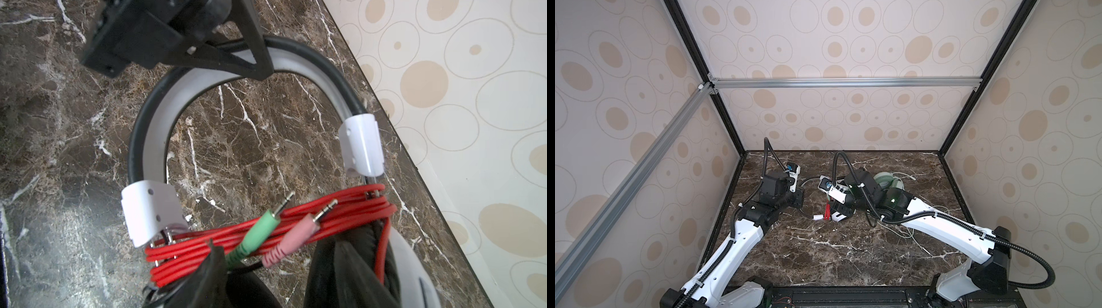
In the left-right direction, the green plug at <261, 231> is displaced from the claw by 0.9 cm to the left.
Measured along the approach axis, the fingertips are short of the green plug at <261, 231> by 1.4 cm.
